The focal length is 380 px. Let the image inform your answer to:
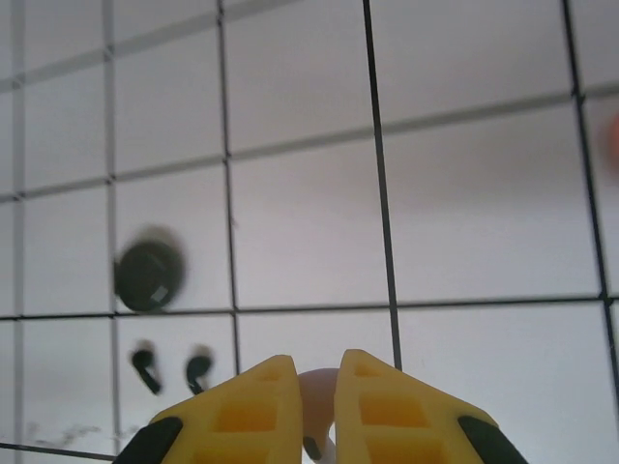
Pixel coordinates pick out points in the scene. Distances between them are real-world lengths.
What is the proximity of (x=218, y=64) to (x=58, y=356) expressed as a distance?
0.816 feet

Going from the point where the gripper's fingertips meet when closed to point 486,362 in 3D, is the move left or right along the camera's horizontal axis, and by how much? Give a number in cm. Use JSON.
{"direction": "right", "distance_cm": 8.8}

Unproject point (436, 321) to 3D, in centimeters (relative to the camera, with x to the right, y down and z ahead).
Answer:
(6.8, 4.6, 20.3)

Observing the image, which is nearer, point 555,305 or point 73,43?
point 555,305

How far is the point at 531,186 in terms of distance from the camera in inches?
7.57

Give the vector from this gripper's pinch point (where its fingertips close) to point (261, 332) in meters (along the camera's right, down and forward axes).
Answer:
(-0.031, 0.025, 0.143)

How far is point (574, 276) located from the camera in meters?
0.184

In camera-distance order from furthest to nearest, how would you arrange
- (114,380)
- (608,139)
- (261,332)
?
(114,380) > (261,332) > (608,139)

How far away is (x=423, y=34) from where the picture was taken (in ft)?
0.706

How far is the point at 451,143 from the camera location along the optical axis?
20.7 cm

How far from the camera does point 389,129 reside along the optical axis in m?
0.218

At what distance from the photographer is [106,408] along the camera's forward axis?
27.2 centimetres

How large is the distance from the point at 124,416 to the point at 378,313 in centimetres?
19.6

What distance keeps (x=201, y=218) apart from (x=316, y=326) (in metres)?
0.105

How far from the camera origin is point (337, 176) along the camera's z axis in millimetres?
227

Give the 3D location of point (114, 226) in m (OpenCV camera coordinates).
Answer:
(-0.144, -0.007, 0.280)

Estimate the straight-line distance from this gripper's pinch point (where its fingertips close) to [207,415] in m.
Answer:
0.035

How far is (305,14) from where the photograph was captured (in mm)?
240

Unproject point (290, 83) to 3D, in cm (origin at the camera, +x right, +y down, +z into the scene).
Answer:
(-1.2, -9.6, 24.0)

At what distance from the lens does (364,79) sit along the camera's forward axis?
225 mm

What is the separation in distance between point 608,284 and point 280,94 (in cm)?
20.6

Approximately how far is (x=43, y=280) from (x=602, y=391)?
0.372 meters

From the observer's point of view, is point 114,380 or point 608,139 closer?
point 608,139

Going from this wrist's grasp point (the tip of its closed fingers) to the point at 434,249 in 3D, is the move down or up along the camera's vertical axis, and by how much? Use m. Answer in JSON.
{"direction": "up", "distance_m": 0.027}

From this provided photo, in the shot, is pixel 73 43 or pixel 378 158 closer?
pixel 378 158

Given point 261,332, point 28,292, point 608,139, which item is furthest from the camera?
point 28,292

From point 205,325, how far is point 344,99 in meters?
0.168
